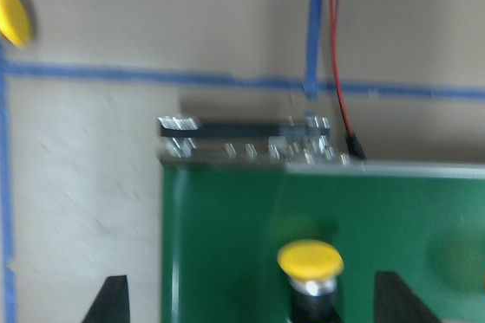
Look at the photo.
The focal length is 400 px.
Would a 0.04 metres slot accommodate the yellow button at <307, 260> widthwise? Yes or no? yes
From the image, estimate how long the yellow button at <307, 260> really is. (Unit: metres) 0.043 metres
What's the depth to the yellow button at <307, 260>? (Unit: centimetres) 26.7 centimetres
